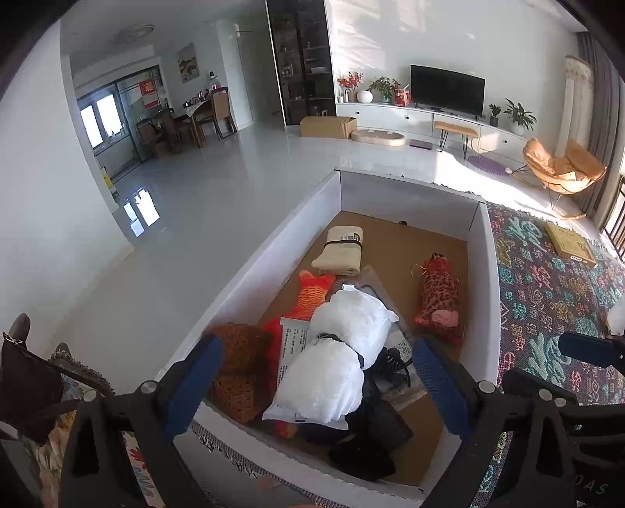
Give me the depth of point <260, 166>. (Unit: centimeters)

Around 222.2cm.

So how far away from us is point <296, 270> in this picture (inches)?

Roughly 16.1in from the viewpoint.

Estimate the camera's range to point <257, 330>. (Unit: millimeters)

It's about 264mm away.

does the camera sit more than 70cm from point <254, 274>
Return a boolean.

false

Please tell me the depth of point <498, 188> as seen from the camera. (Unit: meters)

1.532m from the camera.

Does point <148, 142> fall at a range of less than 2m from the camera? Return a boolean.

false

